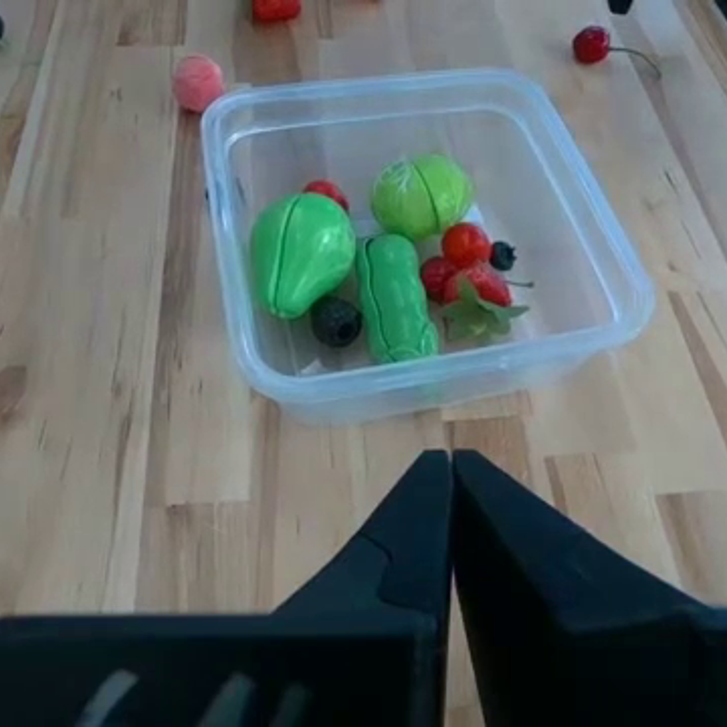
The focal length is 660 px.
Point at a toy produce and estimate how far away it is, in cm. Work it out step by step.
Pixel: (303, 235)
Opposite edges: (302, 194), (302, 314)
Size in the image = 314 - 194 = 120 px
Real size ≈ 5.6 cm
Depth = focal length · real size / size in the image = 660 · 5.6 / 120 = 30.8 cm
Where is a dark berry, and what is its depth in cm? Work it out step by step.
Pixel: (334, 316)
Opposite edges: (312, 321), (362, 321)
Size in the image = 362 - 312 = 50 px
Real size ≈ 2.5 cm
Depth = focal length · real size / size in the image = 660 · 2.5 / 50 = 33.0 cm
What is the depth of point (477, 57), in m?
0.458
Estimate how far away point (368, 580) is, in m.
0.064
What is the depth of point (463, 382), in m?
0.284
